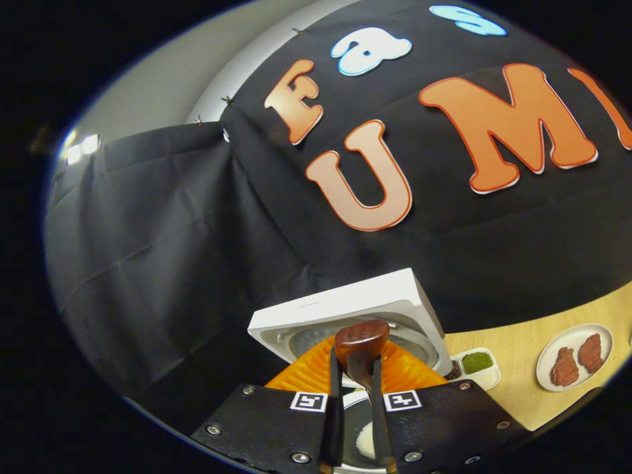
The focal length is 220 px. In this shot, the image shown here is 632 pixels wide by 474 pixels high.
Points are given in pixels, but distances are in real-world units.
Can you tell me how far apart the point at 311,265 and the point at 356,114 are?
0.621 metres

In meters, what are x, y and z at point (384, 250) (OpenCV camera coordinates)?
(0.196, 0.044, 0.579)

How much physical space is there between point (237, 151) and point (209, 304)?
72.7 centimetres

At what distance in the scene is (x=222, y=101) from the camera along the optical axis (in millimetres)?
928

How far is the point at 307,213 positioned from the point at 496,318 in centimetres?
73.4

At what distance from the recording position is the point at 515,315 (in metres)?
0.359

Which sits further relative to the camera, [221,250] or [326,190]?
[221,250]

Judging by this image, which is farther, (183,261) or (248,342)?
(248,342)

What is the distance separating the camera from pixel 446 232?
17.22 inches

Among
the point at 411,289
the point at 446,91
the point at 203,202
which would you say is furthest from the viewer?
the point at 203,202

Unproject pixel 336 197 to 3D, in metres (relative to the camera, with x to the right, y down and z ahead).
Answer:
(0.057, -0.128, 0.594)

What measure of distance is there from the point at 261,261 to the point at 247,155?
1.655 ft

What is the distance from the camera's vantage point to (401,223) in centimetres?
50.6

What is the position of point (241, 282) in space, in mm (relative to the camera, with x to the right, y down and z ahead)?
(-314, 208, 816)

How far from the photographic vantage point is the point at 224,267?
0.768m

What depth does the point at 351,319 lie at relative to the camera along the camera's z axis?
182 mm

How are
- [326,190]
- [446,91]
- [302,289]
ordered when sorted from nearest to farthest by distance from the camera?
[446,91] < [326,190] < [302,289]

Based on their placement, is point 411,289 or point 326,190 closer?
point 411,289

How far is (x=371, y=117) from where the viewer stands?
0.421 m

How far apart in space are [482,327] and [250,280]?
90.0 centimetres

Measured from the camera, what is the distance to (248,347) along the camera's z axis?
769 millimetres

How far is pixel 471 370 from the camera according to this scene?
27.4cm

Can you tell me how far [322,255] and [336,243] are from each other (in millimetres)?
95
